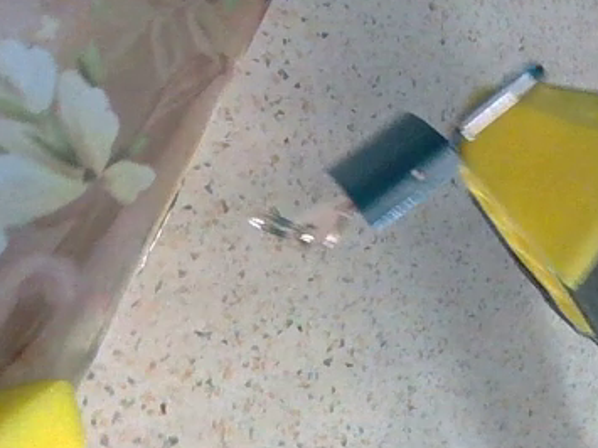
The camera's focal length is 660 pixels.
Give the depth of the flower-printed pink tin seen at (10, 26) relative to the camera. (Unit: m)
0.104 m
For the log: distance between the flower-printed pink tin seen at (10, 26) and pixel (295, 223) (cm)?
15.8 cm
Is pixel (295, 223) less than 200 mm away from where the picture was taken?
No
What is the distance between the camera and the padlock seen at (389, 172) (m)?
0.139 m
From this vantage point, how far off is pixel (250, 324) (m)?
0.240 m
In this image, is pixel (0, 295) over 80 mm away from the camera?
Yes
